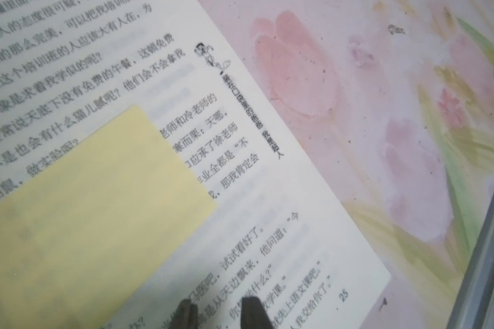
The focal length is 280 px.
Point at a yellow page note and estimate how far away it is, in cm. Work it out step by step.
Location: (80, 224)
Edges: (36, 175), (130, 296)
Size in pixels = sqrt((130 - 36)^2 + (296 - 175)^2) = 153 px
Physical size: about 5.4 cm
Depth = focal length * physical size / size in pixels = 280 * 5.4 / 153 = 9.9 cm
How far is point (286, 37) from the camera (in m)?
0.16
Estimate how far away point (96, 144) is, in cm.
11.1
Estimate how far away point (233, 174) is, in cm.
12.9
